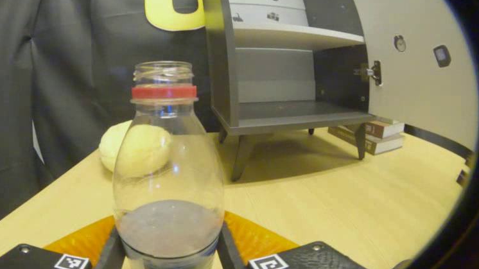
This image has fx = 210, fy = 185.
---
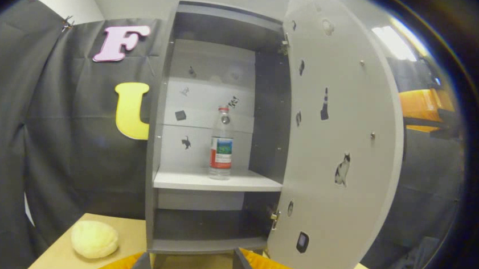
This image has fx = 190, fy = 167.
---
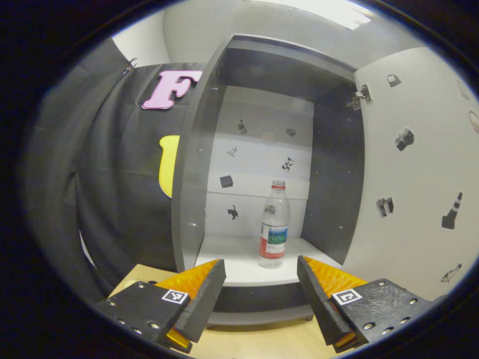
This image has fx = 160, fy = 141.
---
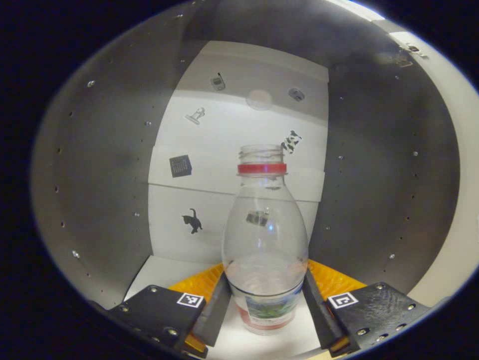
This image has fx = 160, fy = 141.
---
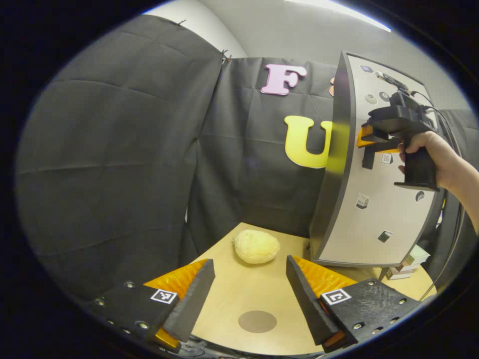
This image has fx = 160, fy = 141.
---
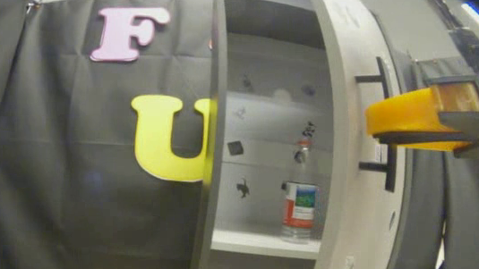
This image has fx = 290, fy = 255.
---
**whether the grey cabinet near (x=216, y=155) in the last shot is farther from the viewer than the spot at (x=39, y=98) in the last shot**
nope

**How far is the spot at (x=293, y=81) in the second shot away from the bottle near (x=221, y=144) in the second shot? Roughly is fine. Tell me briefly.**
Best guess: 12 inches.

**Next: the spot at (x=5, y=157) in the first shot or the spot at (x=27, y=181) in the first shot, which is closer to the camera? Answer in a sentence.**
The nearer one is the spot at (x=5, y=157) in the first shot.

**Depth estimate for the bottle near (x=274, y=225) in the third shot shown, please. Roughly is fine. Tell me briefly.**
Roughly 13 inches.

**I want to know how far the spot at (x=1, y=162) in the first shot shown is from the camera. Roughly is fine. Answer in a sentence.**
The depth is 13 inches.

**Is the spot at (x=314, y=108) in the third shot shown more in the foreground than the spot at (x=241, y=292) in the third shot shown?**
nope

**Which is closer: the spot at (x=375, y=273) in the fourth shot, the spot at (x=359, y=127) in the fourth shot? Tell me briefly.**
the spot at (x=375, y=273) in the fourth shot

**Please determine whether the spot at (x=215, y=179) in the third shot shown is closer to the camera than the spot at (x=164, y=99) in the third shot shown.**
yep

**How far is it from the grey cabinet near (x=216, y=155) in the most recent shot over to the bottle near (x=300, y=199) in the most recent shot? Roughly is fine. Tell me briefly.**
Roughly 9 inches.

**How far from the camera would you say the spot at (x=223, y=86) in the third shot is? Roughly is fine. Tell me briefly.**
Around 18 inches.

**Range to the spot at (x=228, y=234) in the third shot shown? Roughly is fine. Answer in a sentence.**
It's 22 inches away.

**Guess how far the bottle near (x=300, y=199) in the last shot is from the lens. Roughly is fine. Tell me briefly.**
About 23 inches from the camera.

